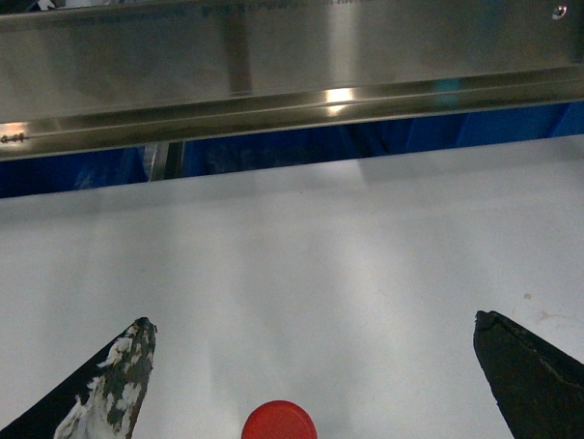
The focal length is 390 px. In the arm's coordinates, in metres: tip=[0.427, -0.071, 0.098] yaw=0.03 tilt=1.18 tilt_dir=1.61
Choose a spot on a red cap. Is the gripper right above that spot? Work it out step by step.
Red cap: pixel (280, 434)
Going straight down, the gripper lands at: (308, 425)
Gap right in the picture: about -0.014 m
Gap up in the picture: about -0.004 m
Picture right, in the arm's axes = (cos(yaw), sin(yaw)) = (cos(0.03), sin(0.03)) = (1.000, 0.030)
Picture up, in the arm's axes = (-sin(yaw), cos(yaw)) = (-0.030, 1.000)
Move = gap right * picture right + gap up * picture up = -0.014 * (1.000, 0.030) + (-0.004) * (-0.030, 1.000) = (-0.014, -0.004) m
New position = tip + move = (0.427, -0.071) + (-0.014, -0.004) = (0.413, -0.075) m
Distance to move = sqrt((-0.014)^2 + (-0.004)^2) = 0.015 m
Lined up (within 0.02 m)? 0.015 < 0.02, so yes
